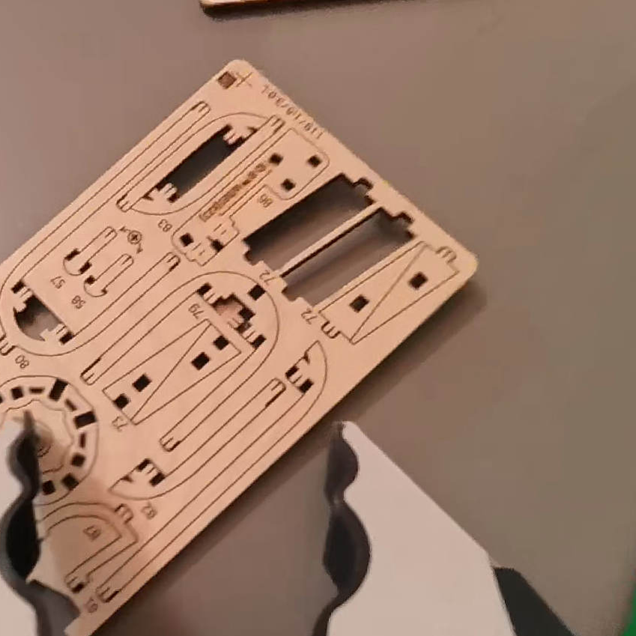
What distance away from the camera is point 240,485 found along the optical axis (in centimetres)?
14.3

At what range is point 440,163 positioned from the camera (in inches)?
7.76

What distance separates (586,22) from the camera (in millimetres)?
224

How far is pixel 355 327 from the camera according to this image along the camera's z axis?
165 millimetres

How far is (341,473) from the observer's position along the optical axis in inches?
4.88

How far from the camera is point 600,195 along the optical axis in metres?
0.199

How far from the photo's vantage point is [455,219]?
0.623 ft
